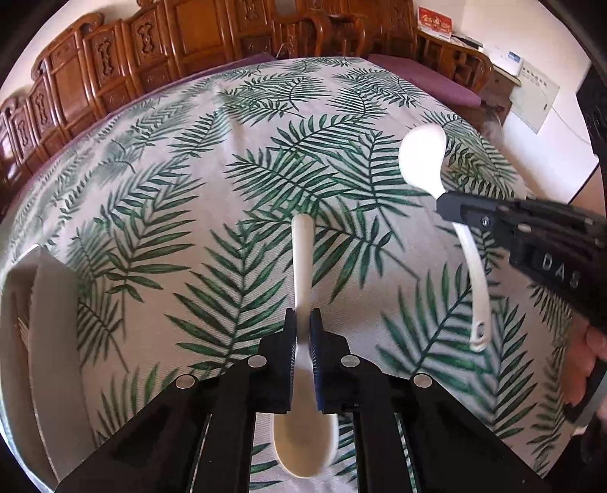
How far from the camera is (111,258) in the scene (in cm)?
15.2

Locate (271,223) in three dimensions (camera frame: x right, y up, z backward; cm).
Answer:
(-2.2, 2.5, -16.3)

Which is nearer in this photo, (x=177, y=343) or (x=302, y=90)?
(x=177, y=343)

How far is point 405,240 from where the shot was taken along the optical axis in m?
0.156

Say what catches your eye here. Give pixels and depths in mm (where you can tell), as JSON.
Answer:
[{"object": "tabletop", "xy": [190, 197], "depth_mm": 176}, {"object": "container", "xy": [42, 341]}]

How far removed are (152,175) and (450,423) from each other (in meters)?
0.289

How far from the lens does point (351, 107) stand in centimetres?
25.3

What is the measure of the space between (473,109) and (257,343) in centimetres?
114.3

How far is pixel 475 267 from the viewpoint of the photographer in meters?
0.117

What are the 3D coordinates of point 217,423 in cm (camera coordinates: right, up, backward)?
(-2.3, -4.5, -4.8)

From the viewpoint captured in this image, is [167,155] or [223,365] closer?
[223,365]

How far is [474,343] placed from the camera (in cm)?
10.4

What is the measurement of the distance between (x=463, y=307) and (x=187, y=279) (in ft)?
0.623

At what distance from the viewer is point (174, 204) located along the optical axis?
0.173 metres

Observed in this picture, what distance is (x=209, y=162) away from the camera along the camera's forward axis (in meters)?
0.200

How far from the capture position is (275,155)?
20.1cm

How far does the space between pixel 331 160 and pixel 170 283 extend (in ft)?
0.543

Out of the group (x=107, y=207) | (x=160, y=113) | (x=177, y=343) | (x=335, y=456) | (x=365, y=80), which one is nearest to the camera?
(x=335, y=456)
